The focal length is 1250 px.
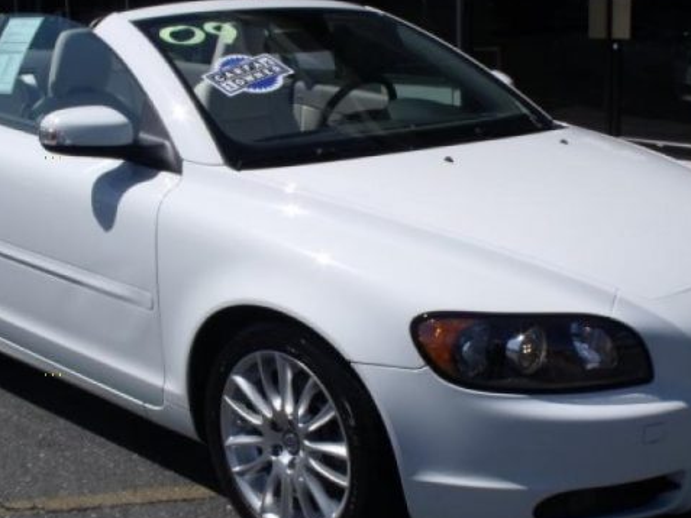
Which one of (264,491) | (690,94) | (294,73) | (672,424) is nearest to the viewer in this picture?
(672,424)

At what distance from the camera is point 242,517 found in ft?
12.4

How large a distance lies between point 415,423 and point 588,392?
44 cm

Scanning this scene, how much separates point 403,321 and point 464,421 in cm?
29

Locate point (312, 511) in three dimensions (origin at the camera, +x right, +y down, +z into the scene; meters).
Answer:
(-0.09, 0.72, 3.53)

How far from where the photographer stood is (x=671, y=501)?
325 centimetres

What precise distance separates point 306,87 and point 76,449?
1.55 metres

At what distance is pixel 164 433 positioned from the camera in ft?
15.3

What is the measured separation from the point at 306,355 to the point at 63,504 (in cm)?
123

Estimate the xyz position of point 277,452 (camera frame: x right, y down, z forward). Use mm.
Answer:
(-197, 561, 3603)

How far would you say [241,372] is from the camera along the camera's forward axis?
361 centimetres

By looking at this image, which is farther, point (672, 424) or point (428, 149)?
point (428, 149)

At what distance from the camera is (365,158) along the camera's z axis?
4.02 metres

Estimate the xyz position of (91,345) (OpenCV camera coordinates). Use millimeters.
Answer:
(-848, 288, 4165)

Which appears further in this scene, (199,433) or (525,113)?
(525,113)

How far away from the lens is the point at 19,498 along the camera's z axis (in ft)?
13.6

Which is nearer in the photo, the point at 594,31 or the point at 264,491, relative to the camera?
the point at 264,491

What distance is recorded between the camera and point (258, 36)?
4547 millimetres

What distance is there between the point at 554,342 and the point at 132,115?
70.2 inches

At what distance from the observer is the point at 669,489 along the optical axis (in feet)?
10.7

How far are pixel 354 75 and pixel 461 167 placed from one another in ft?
2.40

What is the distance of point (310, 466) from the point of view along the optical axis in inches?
137

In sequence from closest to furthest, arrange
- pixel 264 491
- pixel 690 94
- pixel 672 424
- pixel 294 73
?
pixel 672 424
pixel 264 491
pixel 294 73
pixel 690 94
